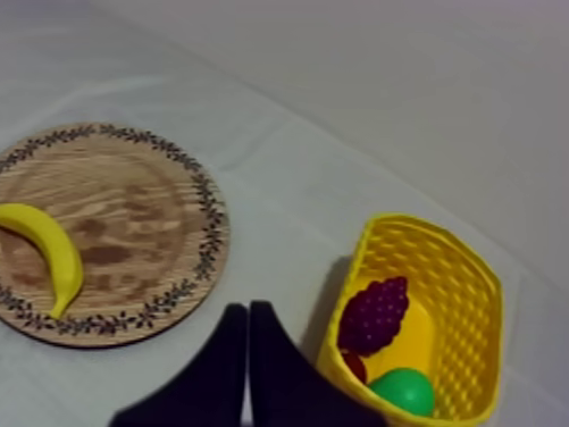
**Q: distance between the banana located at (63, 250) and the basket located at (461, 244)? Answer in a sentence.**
That's roughly 406 millimeters.

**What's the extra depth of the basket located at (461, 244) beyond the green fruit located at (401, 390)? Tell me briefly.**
Roughly 84 millimeters farther from the camera.

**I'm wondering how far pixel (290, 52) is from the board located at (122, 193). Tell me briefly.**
Looks like 344 millimeters.

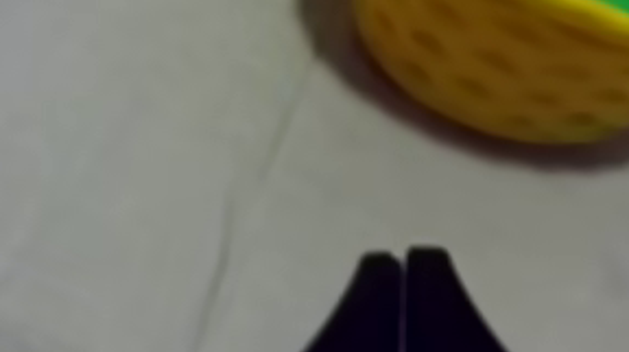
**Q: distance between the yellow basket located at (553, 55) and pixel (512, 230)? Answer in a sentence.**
That's roughly 81 millimeters.

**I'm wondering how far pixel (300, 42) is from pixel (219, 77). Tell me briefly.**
Looks like 38 millimeters.

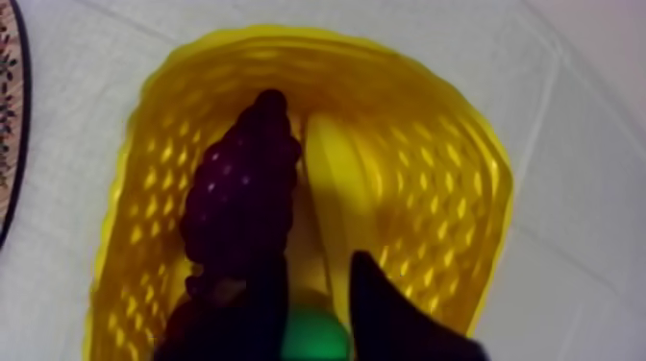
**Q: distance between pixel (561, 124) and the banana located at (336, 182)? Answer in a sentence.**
That's roughly 229 millimeters.

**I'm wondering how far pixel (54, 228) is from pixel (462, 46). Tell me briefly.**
Looks like 332 millimeters.

